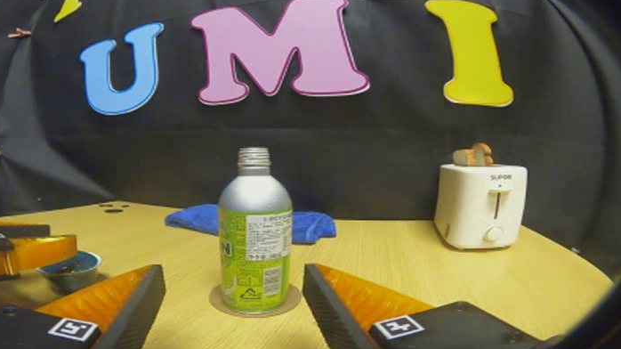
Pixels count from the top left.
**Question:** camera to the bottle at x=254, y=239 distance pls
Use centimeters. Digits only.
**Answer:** 22.7

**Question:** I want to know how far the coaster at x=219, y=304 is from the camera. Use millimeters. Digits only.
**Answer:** 258

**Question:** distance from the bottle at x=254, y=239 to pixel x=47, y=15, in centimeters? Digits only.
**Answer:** 118.2

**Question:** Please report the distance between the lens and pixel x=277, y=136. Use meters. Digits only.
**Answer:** 0.587

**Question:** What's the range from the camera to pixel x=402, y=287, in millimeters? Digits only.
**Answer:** 307

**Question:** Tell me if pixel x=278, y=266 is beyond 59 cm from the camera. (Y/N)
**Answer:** N

